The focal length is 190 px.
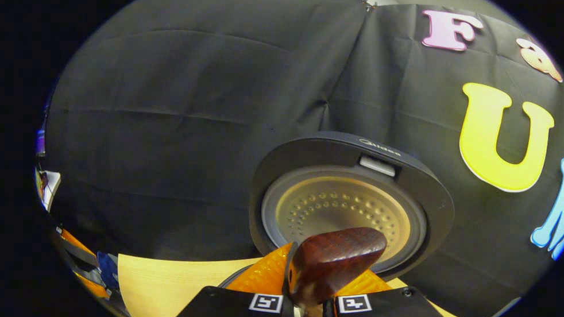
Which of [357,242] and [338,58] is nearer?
[357,242]

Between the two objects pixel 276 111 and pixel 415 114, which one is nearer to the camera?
pixel 415 114

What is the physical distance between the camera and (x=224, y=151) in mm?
825

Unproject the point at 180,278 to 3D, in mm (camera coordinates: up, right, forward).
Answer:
(-272, -230, 257)

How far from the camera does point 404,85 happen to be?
0.488 m

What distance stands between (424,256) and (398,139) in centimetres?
46.3

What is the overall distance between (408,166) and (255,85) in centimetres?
76.9

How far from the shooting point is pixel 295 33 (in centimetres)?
67.5

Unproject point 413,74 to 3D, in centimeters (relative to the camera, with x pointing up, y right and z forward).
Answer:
(34.5, 43.2, 44.8)

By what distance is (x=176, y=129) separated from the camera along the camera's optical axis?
2.309ft

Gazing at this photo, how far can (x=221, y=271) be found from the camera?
1.046 feet

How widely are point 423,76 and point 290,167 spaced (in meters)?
0.599

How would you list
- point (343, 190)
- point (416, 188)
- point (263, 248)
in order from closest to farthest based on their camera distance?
1. point (416, 188)
2. point (343, 190)
3. point (263, 248)

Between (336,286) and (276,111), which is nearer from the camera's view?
(336,286)

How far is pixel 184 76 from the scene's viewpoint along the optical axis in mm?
616

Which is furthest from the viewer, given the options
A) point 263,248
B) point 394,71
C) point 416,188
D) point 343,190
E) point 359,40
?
point 359,40

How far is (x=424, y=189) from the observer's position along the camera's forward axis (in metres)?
0.115

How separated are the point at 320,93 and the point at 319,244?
0.848 metres

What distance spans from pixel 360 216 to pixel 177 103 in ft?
2.616

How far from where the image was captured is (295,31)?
2.205ft

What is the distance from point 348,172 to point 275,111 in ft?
2.419

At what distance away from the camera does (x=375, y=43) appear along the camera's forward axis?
1.996 ft

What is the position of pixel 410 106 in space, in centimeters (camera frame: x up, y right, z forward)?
(19.8, 39.8, 45.5)
